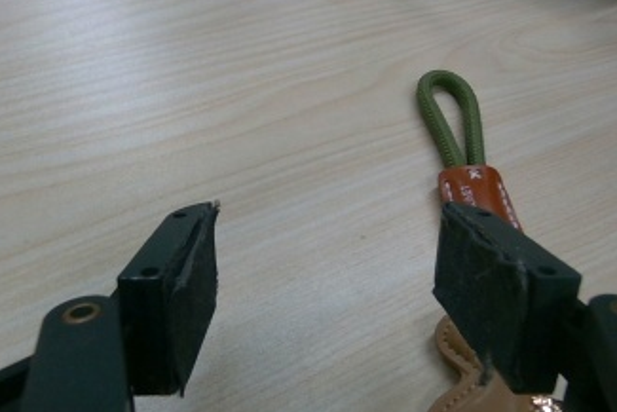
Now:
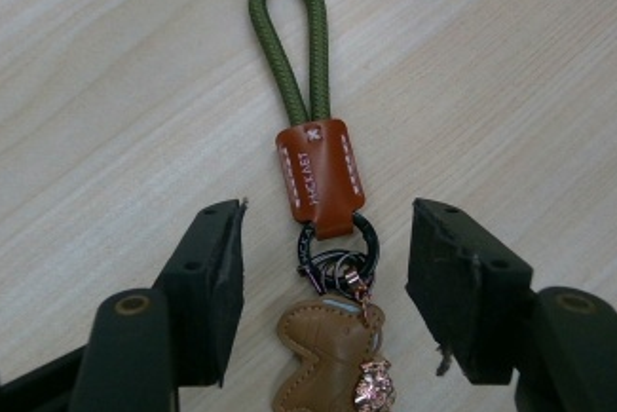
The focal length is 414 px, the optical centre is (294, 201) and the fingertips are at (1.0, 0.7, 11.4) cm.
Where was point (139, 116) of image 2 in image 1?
[319, 144]
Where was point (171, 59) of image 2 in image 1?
[351, 115]
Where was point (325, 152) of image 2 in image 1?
[487, 190]
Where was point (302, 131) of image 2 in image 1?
[464, 171]
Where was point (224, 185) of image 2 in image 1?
[383, 207]
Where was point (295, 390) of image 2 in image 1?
[452, 408]
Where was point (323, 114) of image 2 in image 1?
[478, 162]
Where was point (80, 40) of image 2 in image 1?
[284, 92]
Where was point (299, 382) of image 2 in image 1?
[457, 399]
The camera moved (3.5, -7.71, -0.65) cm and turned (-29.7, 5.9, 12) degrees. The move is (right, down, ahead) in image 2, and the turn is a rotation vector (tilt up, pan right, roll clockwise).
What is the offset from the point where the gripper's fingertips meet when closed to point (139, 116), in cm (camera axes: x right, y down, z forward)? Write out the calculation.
Same point in image 1: (319, 144)
Lens distortion: small
Corrected for the turn = (319, 144) rotated by (29.7, -5.9, -12) degrees = (234, -116)
Parallax in y = -116 - 116 = -232 px
Pixels from centre = -116 - 201 = -317 px
Depth = (focal length × move down - pixels from centre × move ahead) / parallax = (414 × (-7.71) - (-317) × (-0.65)) / (-232) = (-3191.94 - 206.05) / (-232) = -3397.99 / (-232) = 14.6 cm
Right of the camera = (x - centre x) × depth / focal length = (139 - 294) × 14.6 / 414 = -5.5 cm
Down from the camera = (y - centre y) × depth / focal length = (116 - 201) × 14.6 / 414 = -3.0 cm
From the fingertips = (right, down, depth) - fingertips = (-5.5, -3.0, 14.6) - (1.0, 0.7, 11.4) = (-6.5, -3.7, 3.2) cm
Between the fingers? no
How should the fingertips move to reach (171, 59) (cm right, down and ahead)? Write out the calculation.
Same point in image 1: (351, 115)
Lens distortion: small
Corrected for the turn = (351, 115) rotated by (29.7, -5.9, -12) degrees = (266, -170)
Parallax in y = -170 - 59 = -229 px
Pixels from centre = -170 - 201 = -371 px
Depth = (focal length × move down - pixels from centre × move ahead) / parallax = (414 × (-7.71) - (-371) × (-0.65)) / (-229) = (-3191.94 - 241.15) / (-229) = -3433.09 / (-229) = 15.0 cm
Right of the camera = (x - centre x) × depth / focal length = (171 - 294) × 15.0 / 414 = -4.5 cm
Down from the camera = (y - centre y) × depth / focal length = (59 - 201) × 15.0 / 414 = -5.1 cm
From the fingertips = (right, down, depth) - fingertips = (-4.5, -5.1, 15.0) - (1.0, 0.7, 11.4) = (-5.5, -5.8, 3.6) cm
Between the fingers? no
